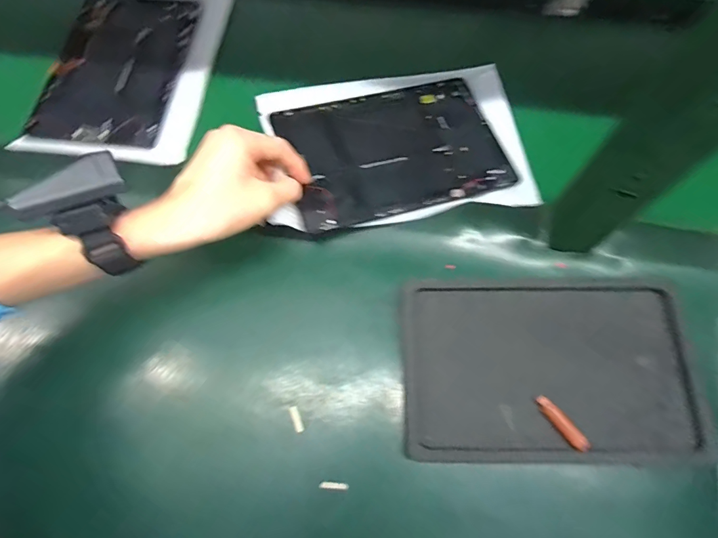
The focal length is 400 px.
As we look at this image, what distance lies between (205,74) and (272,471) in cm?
45.8

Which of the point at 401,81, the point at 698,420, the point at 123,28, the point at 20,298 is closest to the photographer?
the point at 20,298

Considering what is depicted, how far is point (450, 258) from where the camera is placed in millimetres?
402

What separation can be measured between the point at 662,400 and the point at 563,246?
155 millimetres

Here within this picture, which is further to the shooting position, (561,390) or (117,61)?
(117,61)

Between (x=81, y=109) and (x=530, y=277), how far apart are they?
543mm

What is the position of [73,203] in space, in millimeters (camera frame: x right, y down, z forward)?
(-198, -46, 279)

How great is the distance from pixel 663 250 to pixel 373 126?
318 millimetres

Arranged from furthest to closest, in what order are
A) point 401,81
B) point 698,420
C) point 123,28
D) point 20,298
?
1. point 123,28
2. point 401,81
3. point 698,420
4. point 20,298

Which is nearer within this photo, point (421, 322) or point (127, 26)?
point (421, 322)

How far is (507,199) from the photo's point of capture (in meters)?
0.42

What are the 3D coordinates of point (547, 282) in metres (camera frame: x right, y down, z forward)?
(0.177, 0.013, 0.377)

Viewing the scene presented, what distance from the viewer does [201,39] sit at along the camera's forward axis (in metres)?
0.52

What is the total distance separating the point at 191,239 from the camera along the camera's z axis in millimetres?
318

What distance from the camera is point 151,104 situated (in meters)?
0.48

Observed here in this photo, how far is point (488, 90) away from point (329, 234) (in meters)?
0.26

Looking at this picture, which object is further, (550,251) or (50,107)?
(50,107)

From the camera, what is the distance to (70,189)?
277mm

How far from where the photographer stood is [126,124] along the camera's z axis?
0.47 meters

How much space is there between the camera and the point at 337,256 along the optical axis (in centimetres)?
41.5

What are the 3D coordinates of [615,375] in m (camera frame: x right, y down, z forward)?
(0.225, 0.094, 0.353)

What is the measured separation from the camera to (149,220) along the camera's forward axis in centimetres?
31.1

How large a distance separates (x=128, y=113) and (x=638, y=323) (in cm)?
58.9
